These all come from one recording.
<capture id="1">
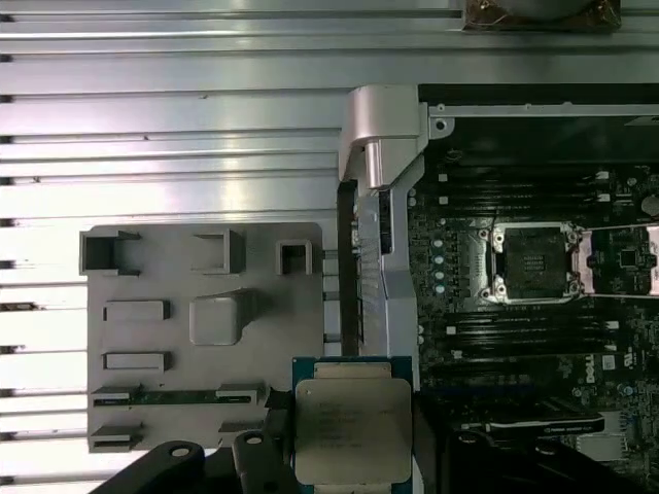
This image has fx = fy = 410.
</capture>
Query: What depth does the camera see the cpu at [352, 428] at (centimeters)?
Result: 15
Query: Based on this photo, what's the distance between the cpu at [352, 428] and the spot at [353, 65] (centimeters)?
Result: 35
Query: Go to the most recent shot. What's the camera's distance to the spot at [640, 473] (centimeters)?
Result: 38
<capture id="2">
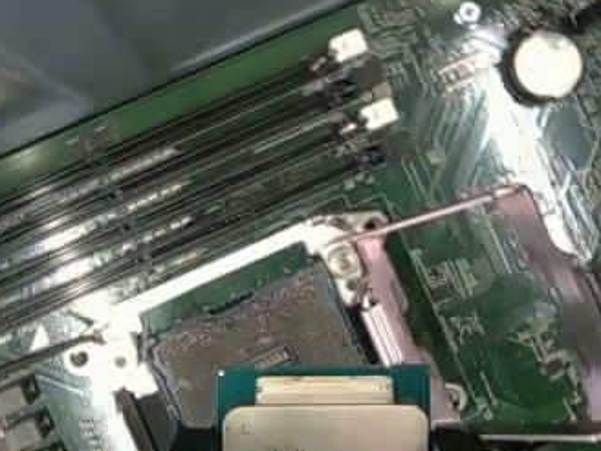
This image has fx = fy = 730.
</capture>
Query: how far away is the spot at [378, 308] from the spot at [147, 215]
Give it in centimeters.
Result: 7
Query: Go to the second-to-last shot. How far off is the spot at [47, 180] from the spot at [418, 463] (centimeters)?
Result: 41
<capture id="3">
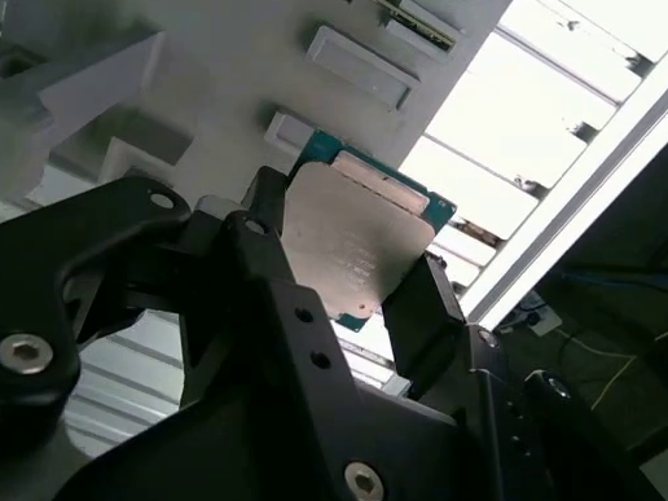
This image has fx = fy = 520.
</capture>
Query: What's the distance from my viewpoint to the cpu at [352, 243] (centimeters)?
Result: 15
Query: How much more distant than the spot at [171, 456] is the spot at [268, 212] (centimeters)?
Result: 6
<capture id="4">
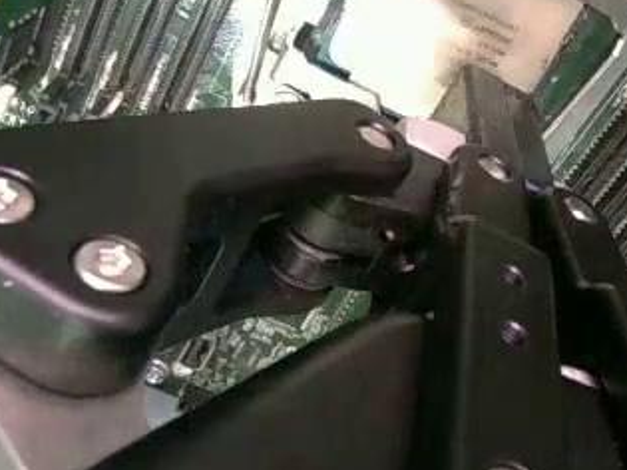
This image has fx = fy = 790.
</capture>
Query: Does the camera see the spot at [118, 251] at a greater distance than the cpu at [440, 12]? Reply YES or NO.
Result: NO
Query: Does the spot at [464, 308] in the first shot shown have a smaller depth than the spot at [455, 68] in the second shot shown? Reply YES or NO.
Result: NO
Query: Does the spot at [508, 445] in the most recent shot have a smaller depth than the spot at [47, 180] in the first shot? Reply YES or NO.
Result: YES
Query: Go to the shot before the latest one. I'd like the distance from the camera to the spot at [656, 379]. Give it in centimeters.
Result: 147
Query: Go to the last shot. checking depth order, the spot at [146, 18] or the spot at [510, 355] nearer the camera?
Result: spot at [510, 355]
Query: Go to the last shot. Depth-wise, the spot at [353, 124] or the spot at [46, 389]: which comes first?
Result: spot at [46, 389]
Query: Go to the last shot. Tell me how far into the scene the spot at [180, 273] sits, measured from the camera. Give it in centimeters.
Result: 8
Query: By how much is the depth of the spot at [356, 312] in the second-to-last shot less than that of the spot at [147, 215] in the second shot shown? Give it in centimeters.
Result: 5
